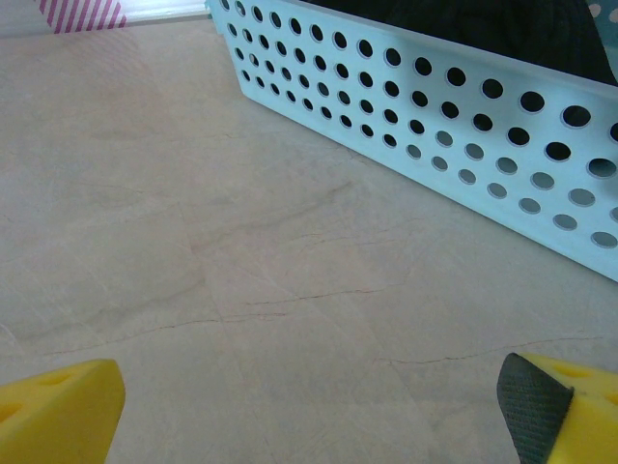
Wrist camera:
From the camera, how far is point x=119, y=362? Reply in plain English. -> Point x=119, y=362 sits 167 millimetres from the camera.
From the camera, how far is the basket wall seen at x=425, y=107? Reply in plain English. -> The basket wall seen at x=425, y=107 sits 167 millimetres from the camera.
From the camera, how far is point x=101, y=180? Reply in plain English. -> Point x=101, y=180 sits 244 millimetres from the camera.
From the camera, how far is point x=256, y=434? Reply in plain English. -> Point x=256, y=434 sits 143 millimetres from the camera.
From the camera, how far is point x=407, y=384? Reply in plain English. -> Point x=407, y=384 sits 149 millimetres from the camera.
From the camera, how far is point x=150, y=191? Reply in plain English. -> Point x=150, y=191 sits 232 millimetres from the camera.
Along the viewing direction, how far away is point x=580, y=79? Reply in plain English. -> The camera is separated from point x=580, y=79 by 121 millimetres.
